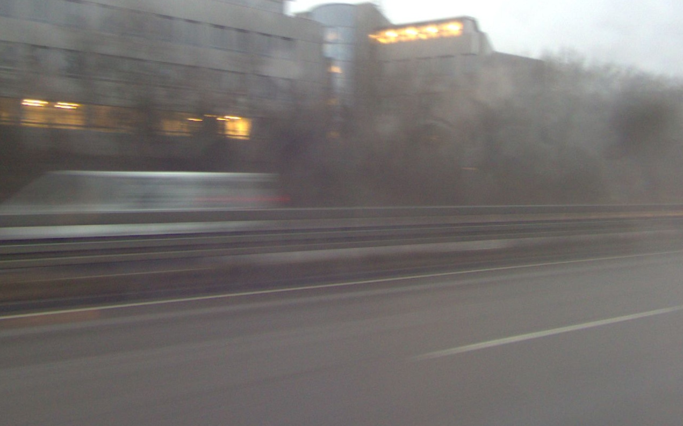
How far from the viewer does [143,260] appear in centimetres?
791

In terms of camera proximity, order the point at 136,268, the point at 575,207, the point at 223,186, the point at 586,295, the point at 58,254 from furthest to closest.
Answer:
1. the point at 575,207
2. the point at 223,186
3. the point at 136,268
4. the point at 586,295
5. the point at 58,254

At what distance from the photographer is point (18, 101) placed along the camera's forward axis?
23.6 metres

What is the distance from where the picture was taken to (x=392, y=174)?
3993 centimetres

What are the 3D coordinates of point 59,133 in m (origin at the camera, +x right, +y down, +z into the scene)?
(-14.10, -3.81, 25.16)

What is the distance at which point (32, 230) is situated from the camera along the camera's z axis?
7.34 m

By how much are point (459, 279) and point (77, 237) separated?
20.3ft

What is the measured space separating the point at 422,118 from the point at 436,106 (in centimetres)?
142

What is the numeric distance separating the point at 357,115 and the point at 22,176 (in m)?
19.7

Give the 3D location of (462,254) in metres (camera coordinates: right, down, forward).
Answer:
(2.60, 0.84, 11.89)

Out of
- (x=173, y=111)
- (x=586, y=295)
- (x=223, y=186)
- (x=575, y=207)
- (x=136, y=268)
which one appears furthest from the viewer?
(x=173, y=111)

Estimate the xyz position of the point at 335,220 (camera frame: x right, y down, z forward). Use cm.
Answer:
(-14, 14, 1033)

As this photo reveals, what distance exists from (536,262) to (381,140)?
28.0 meters

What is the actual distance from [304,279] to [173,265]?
8.38ft

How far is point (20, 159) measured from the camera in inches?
897

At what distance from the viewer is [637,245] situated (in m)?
14.6

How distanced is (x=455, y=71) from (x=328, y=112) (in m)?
33.8

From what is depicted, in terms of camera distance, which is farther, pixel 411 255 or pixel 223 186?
pixel 223 186

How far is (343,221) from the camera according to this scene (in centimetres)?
1060

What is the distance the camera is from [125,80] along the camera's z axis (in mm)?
25316

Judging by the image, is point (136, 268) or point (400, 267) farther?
point (400, 267)

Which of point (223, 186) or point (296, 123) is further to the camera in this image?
point (296, 123)

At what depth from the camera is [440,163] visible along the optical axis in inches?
1508
